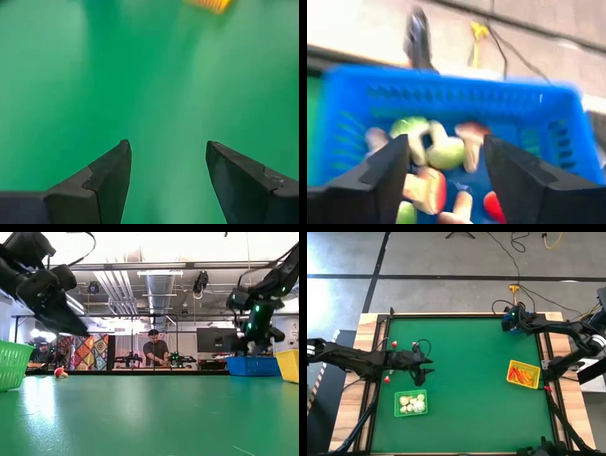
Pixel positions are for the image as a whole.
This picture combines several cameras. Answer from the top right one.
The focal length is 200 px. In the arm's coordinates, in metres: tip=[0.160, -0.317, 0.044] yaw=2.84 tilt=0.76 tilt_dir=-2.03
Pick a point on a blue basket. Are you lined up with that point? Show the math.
Blue basket: pixel (451, 100)
Spot straight below the gripper: (442, 153)
Gap right in the image: about 0.004 m
Gap up in the image: about 0.033 m
Image right, in the arm's axes = (cos(yaw), sin(yaw)) = (cos(2.84), sin(2.84)) = (-0.955, 0.297)
Image up, in the arm's axes = (-sin(yaw), cos(yaw)) = (-0.297, -0.955)
Move = gap right * image right + gap up * image up = 0.004 * (-0.955, 0.297) + 0.033 * (-0.297, -0.955) = (-0.014, -0.030) m
Goal = tip + move = (0.160, -0.317) + (-0.014, -0.030) = (0.146, -0.347) m
Length of the move = sqrt((-0.014)^2 + (-0.030)^2) = 0.033 m
Lined up (within 0.02 m)? 0.033 >= 0.02, so no
